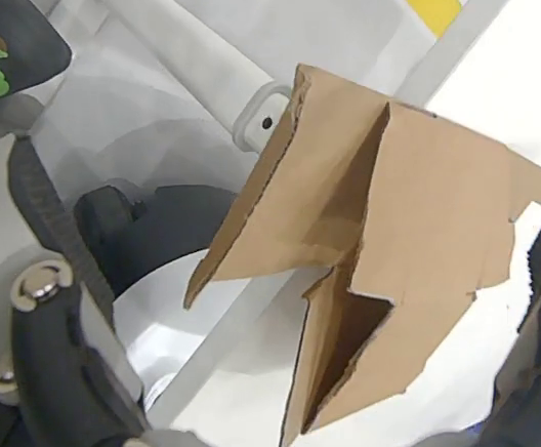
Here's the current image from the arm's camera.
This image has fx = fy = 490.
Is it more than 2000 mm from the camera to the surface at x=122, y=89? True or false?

false

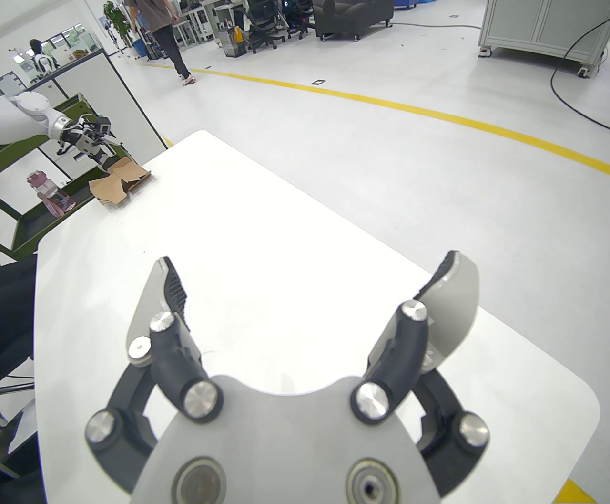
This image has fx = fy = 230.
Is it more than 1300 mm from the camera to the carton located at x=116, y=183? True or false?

false

